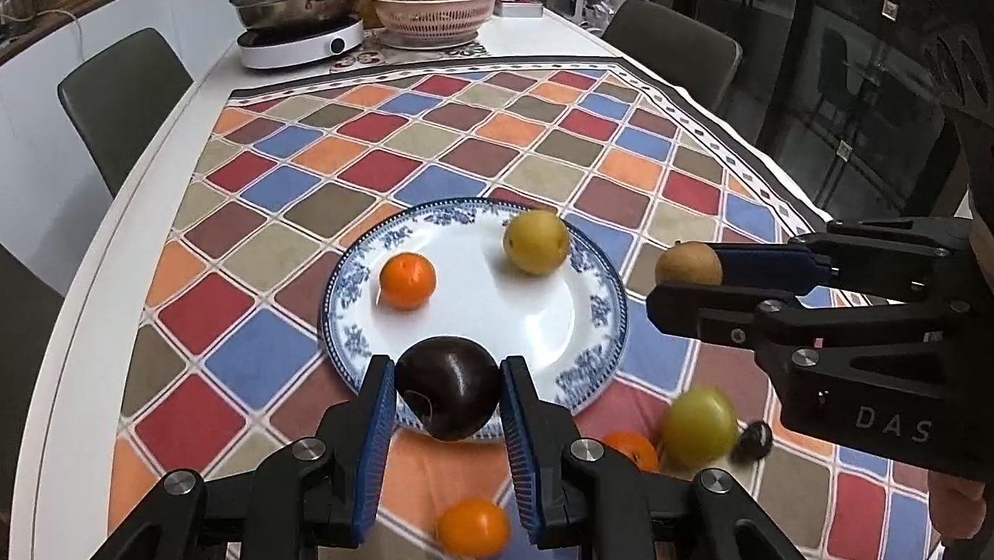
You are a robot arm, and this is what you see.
Reading this photo left to right like a line of text, which comes first, the dark purple plum or the green apple?
the dark purple plum
Which edge of the image, left or right, should be trimmed inward to remove the dark purple plum while keeping the green apple?
left
If this were one lens of a stereo pair, which would show the larger disparity between left and right images: the green apple or the yellow pear?
the green apple
Suppose the pan near [292, 5] gets flicked horizontally so it crosses the whole picture before leaving. Does it go right or left?
right
If the camera pans steadily, which direction, right or left, makes the pan near [292, 5] drop out of view soonest?
right
